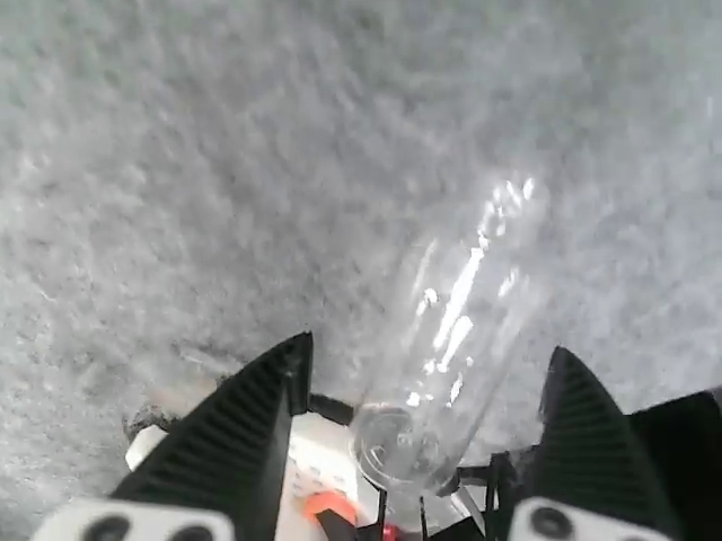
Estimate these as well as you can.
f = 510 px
From where the picture was taken, pixel (325,388) is about 19.8 centimetres away.
The depth of pixel (430,427) is 19.7 centimetres.
Pixel (166,53) and pixel (325,388) are 12.6 centimetres apart.
The z-distance from the camera to pixel (166,53) is 14.0 centimetres.
Of pixel (73,309) and pixel (521,143), the camera is closer to pixel (521,143).
Out of pixel (103,312) and pixel (31,171), the one further from the camera is pixel (103,312).
